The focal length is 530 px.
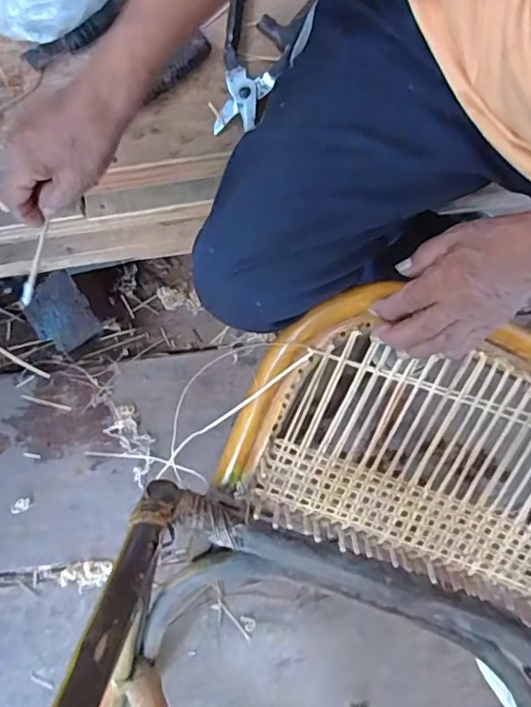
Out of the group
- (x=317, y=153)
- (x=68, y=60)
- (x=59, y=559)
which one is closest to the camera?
(x=317, y=153)

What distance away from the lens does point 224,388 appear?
0.760m

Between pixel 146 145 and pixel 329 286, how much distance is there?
0.211m

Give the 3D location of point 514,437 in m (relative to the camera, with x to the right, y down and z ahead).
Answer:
(0.225, 0.070, 0.511)

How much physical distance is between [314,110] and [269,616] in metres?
0.633

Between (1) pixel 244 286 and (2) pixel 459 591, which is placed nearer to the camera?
(1) pixel 244 286

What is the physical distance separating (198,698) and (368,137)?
709 millimetres

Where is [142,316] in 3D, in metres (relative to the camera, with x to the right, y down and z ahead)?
(-0.180, -0.059, 0.771)

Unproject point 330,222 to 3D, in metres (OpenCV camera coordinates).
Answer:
(0.050, -0.104, 0.403)

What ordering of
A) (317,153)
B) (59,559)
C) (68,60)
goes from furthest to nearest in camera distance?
(59,559) > (68,60) > (317,153)

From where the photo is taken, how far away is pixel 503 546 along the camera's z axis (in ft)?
1.811

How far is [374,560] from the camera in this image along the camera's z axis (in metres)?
0.560

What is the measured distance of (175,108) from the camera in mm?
461

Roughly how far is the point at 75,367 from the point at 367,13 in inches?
22.95

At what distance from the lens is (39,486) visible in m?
0.737

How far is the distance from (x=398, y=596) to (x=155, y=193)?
462 mm

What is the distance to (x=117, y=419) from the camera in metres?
0.741

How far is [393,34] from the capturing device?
0.366 metres

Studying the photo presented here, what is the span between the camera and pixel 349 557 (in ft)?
1.839

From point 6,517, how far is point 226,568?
33.4 cm

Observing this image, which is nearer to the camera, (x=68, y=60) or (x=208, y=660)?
(x=68, y=60)

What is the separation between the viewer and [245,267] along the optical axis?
1.353 ft

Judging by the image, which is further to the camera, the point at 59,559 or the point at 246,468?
the point at 59,559
